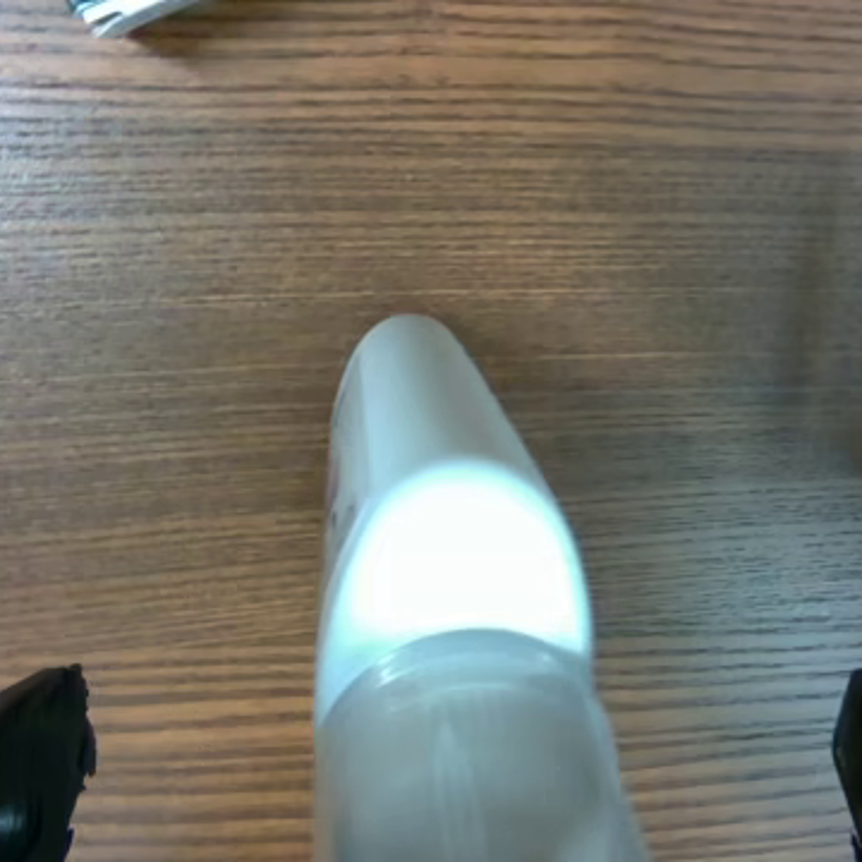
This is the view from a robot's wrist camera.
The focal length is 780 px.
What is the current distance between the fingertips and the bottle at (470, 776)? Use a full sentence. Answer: Distance from the claw tips to the bottle at (470, 776) is estimated at 2.9 cm.
